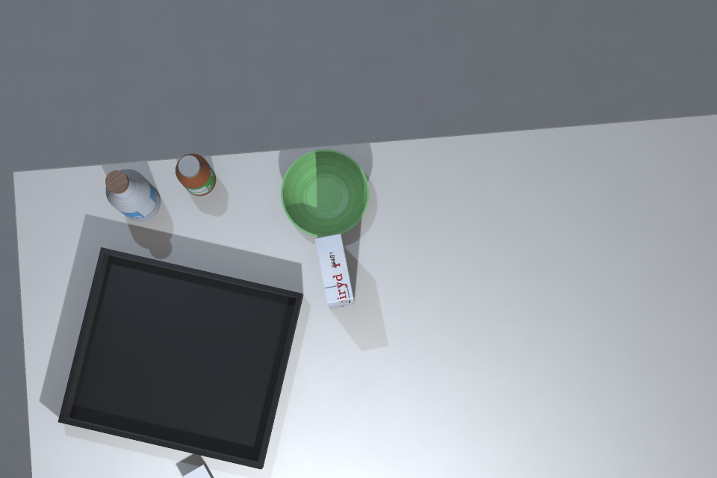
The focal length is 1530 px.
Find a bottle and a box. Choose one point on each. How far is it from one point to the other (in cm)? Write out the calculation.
Bottle: at (132, 194), depth ~ 211.9 cm
Box: at (334, 271), depth ~ 211.7 cm
Gap across the image ~ 30.0 cm
Depth gap = 211.9 - 211.7 = 0.2 cm
Distance = sqrt(gap across the image**2 + depth gap**2) = sqrt(30.0**2 + 0.2**2) = 30.0 cm
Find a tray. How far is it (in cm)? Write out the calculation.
Position in the image: (181, 358)
Edges: (79, 334), (282, 381)
Apparent size = sqrt((282 - 79)**2 + (381 - 334)**2) = 208 px
True size ~ 30.4 cm
Depth = focal length * true size / apparent size = 1530 * 30.4 / 208 = 223.6 cm
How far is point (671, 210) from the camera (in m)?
2.29
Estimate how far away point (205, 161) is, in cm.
218.9
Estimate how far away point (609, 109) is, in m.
3.21
